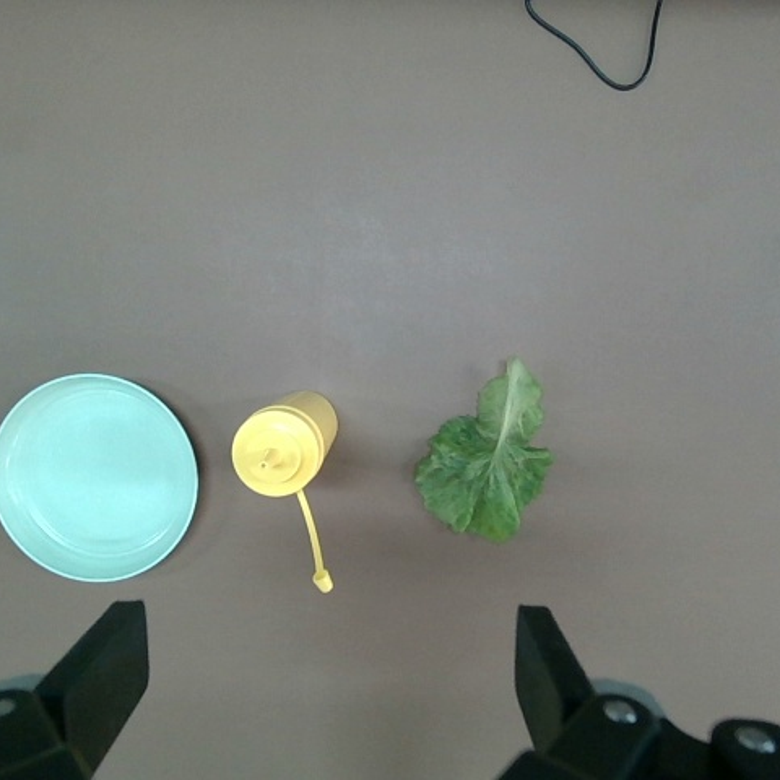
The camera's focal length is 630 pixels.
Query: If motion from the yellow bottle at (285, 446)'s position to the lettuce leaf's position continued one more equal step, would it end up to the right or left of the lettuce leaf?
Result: right
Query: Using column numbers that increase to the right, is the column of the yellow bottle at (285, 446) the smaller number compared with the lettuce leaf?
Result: yes
